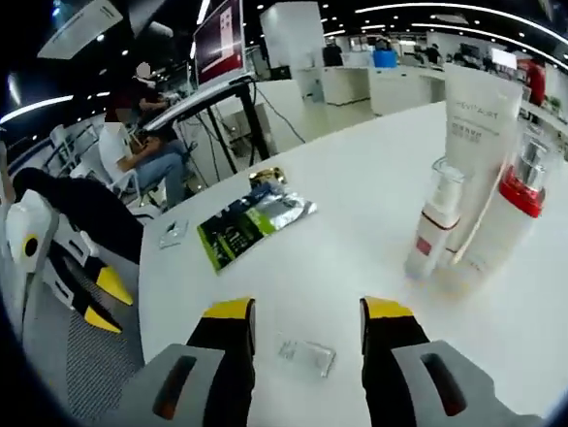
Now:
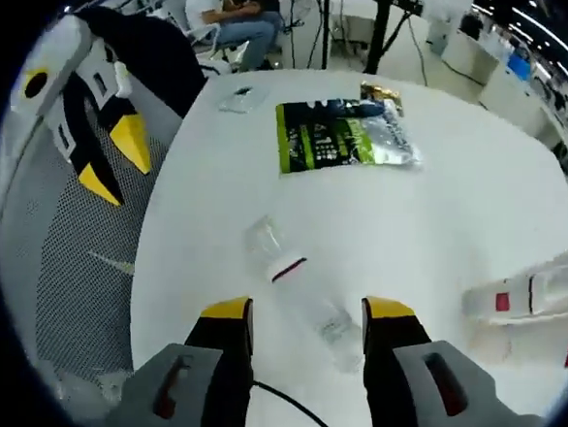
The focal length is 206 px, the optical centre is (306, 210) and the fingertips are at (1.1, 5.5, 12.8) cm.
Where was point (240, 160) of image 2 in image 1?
[188, 277]
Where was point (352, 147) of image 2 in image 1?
[255, 229]
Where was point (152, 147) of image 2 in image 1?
[127, 287]
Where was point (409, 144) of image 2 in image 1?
[298, 200]
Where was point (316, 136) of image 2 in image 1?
[229, 236]
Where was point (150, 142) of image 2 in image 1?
[125, 284]
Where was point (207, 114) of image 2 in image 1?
[153, 255]
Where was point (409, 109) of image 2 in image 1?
[290, 173]
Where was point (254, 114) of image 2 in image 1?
[185, 241]
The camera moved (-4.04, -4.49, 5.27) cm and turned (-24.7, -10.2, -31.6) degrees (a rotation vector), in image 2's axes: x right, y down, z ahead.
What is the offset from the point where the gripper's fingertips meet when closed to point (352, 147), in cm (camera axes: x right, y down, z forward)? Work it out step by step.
Match in image 1: (255, 229)
Lens distortion: too large to triangulate
Depth by eye ≈ 19.6 cm
Right of the camera ≈ 4.6 cm
Down from the camera ≈ -6.4 cm
From the fingertips = (right, down, depth) − fingertips = (4.6, -6.4, 19.6) − (1.1, 5.5, 12.8) = (3.5, -11.9, 6.8) cm
Between the fingers? no
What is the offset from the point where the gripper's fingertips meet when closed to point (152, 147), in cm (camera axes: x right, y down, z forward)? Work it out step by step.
Match in image 1: (127, 287)
Lens distortion: too large to triangulate
Depth by eye ≈ 19.2 cm
Right of the camera ≈ -19.1 cm
Down from the camera ≈ -7.9 cm
From the fingertips = (right, down, depth) − fingertips = (-19.1, -7.9, 19.2) − (1.1, 5.5, 12.8) = (-20.2, -13.4, 6.4) cm
Between the fingers? no
